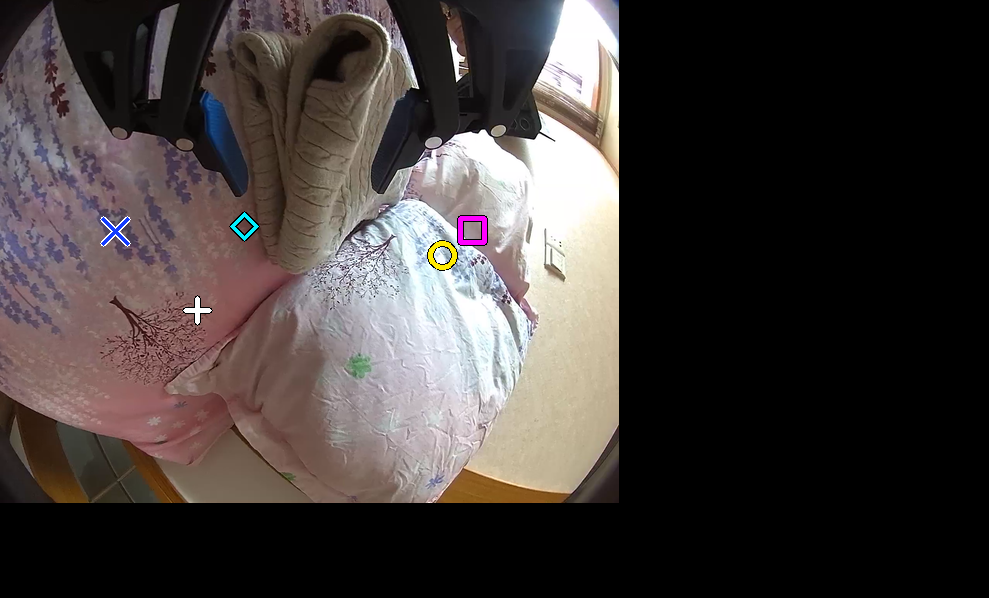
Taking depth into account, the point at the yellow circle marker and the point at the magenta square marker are 12.7 cm apart.
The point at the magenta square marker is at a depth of 36.5 cm.
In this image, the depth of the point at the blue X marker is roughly 11.2 cm.
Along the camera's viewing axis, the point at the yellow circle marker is 31.1 cm out.
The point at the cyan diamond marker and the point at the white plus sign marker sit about 8.8 cm from each other.
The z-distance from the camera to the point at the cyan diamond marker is 19.8 cm.
